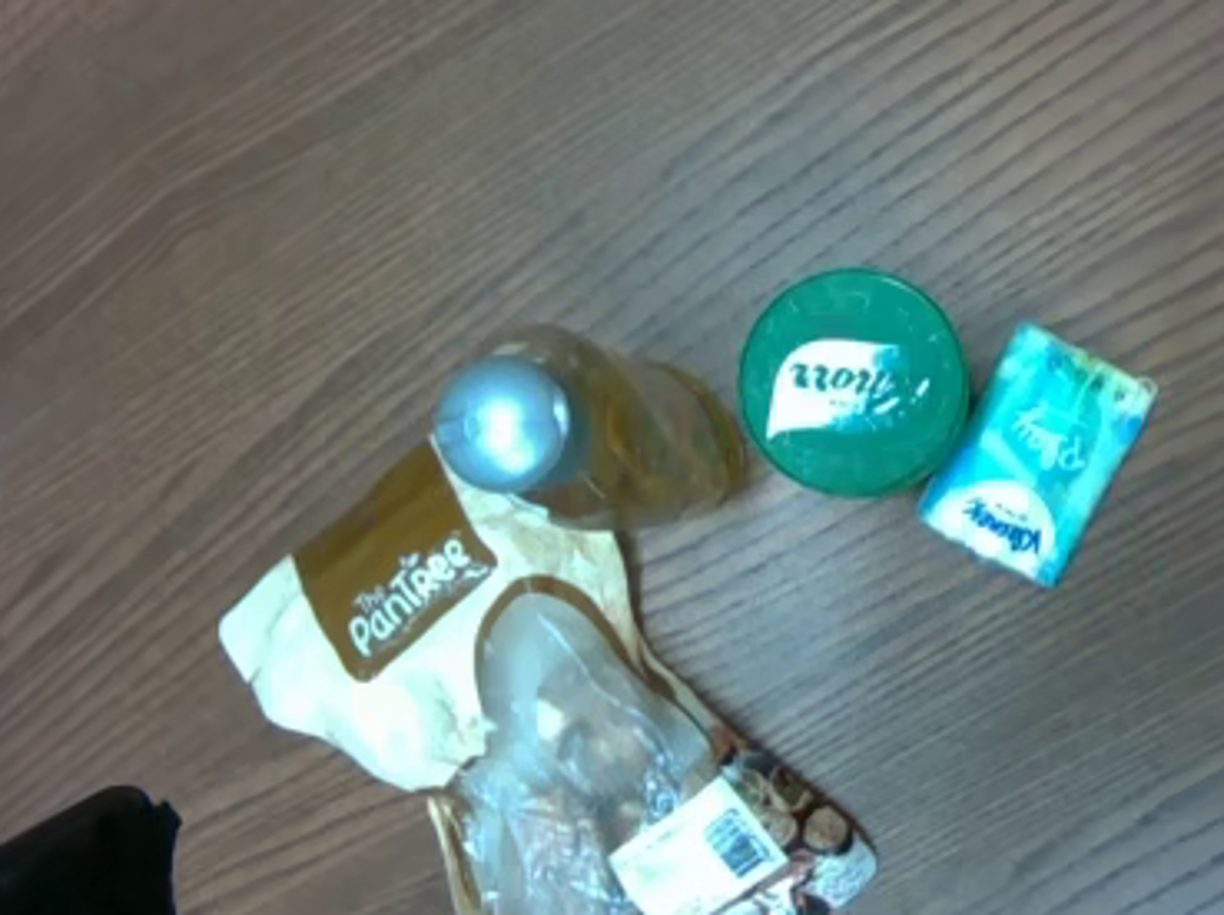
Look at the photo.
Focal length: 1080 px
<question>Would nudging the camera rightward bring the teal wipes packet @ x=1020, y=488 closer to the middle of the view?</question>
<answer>yes</answer>
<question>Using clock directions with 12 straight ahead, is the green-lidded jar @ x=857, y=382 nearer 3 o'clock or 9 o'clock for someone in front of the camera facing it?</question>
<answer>9 o'clock</answer>
